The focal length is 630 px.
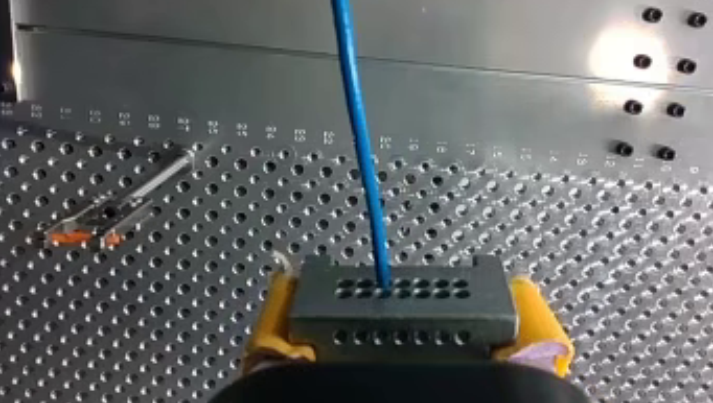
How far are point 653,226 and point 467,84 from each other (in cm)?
17.5

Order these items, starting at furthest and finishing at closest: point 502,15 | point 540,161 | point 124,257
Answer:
point 124,257, point 540,161, point 502,15

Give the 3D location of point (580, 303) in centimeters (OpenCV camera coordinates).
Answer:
(17.0, 7.8, 47.0)

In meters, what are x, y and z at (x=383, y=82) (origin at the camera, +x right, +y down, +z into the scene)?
(0.019, -0.081, 0.428)

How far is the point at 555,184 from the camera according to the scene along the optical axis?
443 mm

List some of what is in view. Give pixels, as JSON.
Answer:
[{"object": "grey connector", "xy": [404, 293]}, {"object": "blue cable", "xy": [356, 105]}]

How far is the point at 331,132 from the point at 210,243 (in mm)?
124

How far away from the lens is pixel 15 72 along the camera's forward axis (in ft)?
1.427

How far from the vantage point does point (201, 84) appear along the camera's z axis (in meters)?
0.435

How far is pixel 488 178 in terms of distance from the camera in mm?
444

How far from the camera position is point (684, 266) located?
0.459m

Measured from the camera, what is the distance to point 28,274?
1.585ft

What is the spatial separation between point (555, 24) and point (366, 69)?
128mm

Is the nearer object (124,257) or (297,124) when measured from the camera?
(297,124)

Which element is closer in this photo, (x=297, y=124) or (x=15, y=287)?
(x=297, y=124)

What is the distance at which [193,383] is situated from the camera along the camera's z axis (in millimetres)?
505

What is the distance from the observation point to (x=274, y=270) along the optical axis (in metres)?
0.472

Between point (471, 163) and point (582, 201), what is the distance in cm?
8.6
